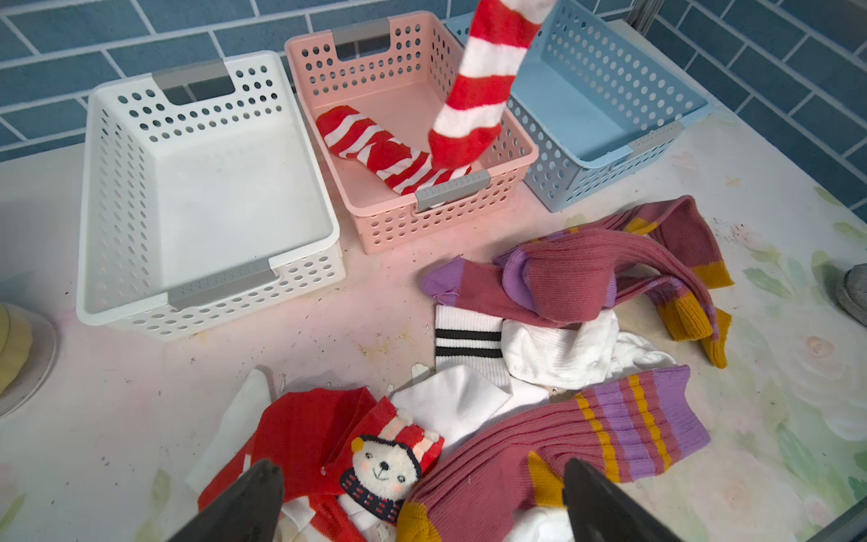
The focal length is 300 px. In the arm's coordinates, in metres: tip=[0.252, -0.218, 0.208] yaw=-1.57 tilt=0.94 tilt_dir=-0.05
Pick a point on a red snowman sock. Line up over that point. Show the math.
Red snowman sock: at (380, 464)
Spot straight below the gripper: (411, 459)
Error right in the image ≈ -0.024 m
Error up in the image ≈ -0.004 m
Image right, in the arm's axes = (cos(yaw), sin(yaw)) = (cos(-1.57), sin(-1.57)) = (0.001, -1.000)
Image up, in the arm's axes = (-sin(yaw), cos(yaw)) = (1.000, 0.001)
Move = error right × image right + error up × image up = -0.024 × (0.001, -1.000) + (-0.004) × (1.000, 0.001) = (-0.004, 0.024) m
Target = tip + move = (0.252, -0.218) + (-0.004, 0.024) = (0.248, -0.194) m
Distance to move = √((-0.004)² + 0.024²) = 0.024 m
Lined up before moving (within 0.02 m)? 0.024 ≥ 0.02, so no
